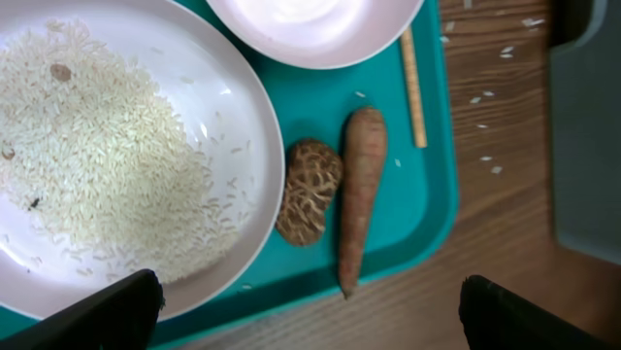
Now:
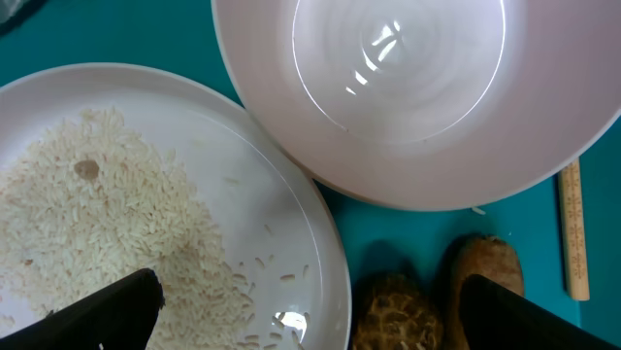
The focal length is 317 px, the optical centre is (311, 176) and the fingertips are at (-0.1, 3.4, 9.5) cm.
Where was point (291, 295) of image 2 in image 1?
[239, 164]
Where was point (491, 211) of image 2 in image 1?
[368, 94]
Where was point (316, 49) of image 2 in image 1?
out of view
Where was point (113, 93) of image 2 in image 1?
[76, 7]
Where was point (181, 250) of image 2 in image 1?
[152, 134]
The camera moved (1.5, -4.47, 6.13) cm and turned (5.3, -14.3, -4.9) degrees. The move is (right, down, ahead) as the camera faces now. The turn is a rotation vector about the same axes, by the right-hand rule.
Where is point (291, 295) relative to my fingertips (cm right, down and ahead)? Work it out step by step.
Match in image 1: (239, 164)
Lens distortion: small
Without the rotation = (239, 164) rotated by (-5.3, 14.3, 4.9) degrees = (319, 191)
Disparity in y = 191 - 295 = -104 px
Pixels from centre = 191 - 176 = 15 px
Depth = (focal length * move down - pixels from centre * move ahead) / disparity = (317 * (-4.47) - 15 * 6.13) / (-104) = (-1416.99 - 91.95) / (-104) = -1508.94 / (-104) = 14.5 cm
Right of the camera = (x - centre x) * depth / focal length = (291 - 311) * 14.5 / 317 = -0.9 cm
Down from the camera = (y - centre y) * depth / focal length = (295 - 176) * 14.5 / 317 = 5.4 cm
Offset = (right, down, depth) - fingertips = (-0.9, 5.4, 14.5) - (-0.1, 3.4, 9.5) = (-0.8, 2.0, 5.0) cm
Would closing now pinch that exact spot? no
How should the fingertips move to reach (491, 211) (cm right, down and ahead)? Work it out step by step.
Match in image 1: (368, 94)
Lens distortion: small
Without the rotation = (368, 94) rotated by (-5.3, 14.3, 4.9) degrees = (460, 128)
Disparity in y = 128 - 211 = -83 px
Pixels from centre = 128 - 176 = -48 px
Depth = (focal length * move down - pixels from centre * move ahead) / disparity = (317 * (-4.47) - (-48) * 6.13) / (-83) = (-1416.99 - (-294.24)) / (-83) = -1122.75 / (-83) = 13.5 cm
Right of the camera = (x - centre x) * depth / focal length = (491 - 311) * 13.5 / 317 = 7.7 cm
Down from the camera = (y - centre y) * depth / focal length = (211 - 176) * 13.5 / 317 = 1.5 cm
Offset = (right, down, depth) - fingertips = (7.7, 1.5, 13.5) - (-0.1, 3.4, 9.5) = (7.8, -1.9, 4.0) cm
Would closing now pinch that exact spot? no
